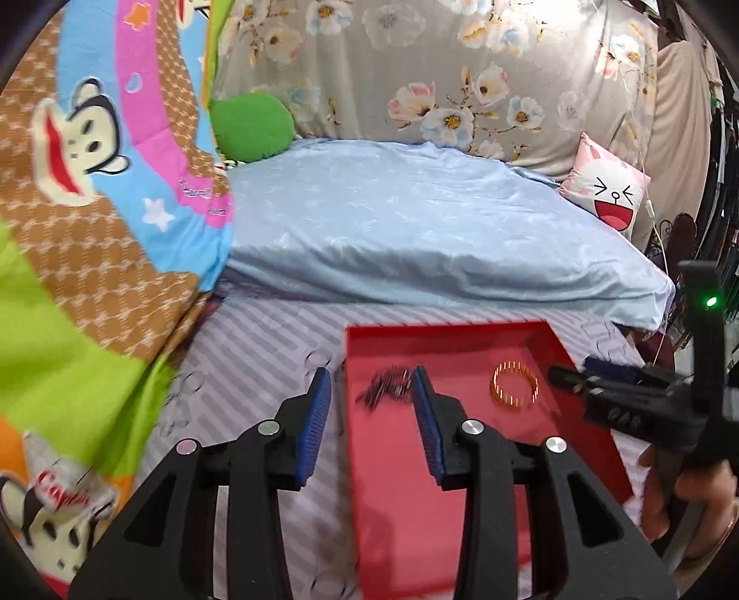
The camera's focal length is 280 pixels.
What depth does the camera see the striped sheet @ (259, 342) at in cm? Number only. 30.6
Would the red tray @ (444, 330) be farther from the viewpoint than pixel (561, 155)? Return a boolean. false
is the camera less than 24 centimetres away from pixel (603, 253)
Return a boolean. false
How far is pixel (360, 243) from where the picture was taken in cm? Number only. 41.9
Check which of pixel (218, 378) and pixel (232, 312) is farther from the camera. pixel (232, 312)
